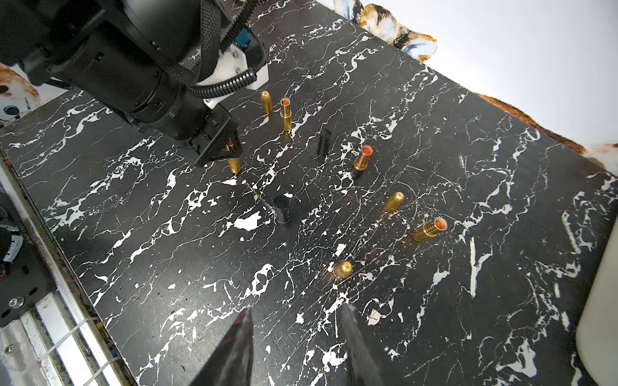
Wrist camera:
[INFO] the lipstick at (233, 163) approach-axis distance ahead of gripper (millimetres): 261
